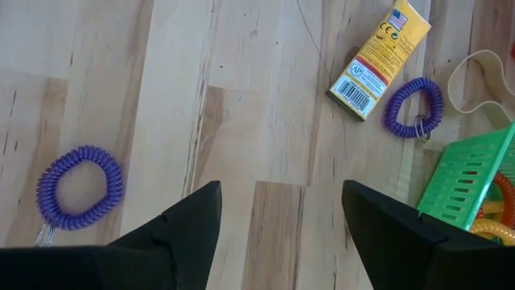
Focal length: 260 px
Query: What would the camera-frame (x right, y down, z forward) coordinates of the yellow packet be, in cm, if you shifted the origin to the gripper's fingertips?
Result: 6.2, -6.0, 8.7
